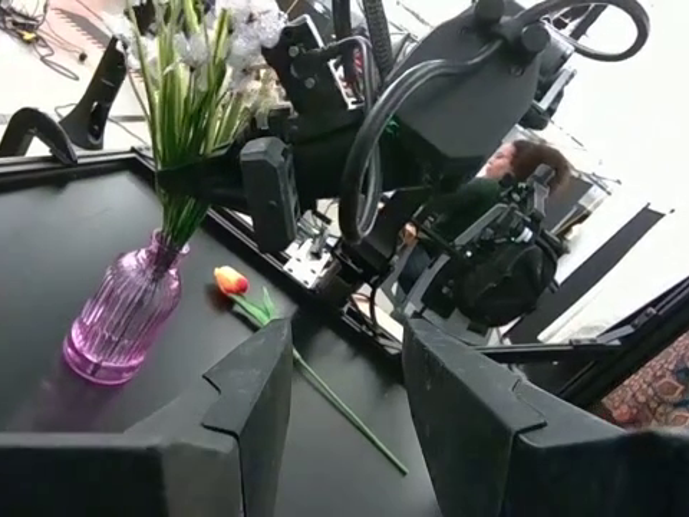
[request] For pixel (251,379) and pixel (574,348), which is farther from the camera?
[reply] pixel (574,348)
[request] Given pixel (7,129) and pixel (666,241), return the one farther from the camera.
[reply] pixel (666,241)
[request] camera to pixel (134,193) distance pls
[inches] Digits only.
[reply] 24.5
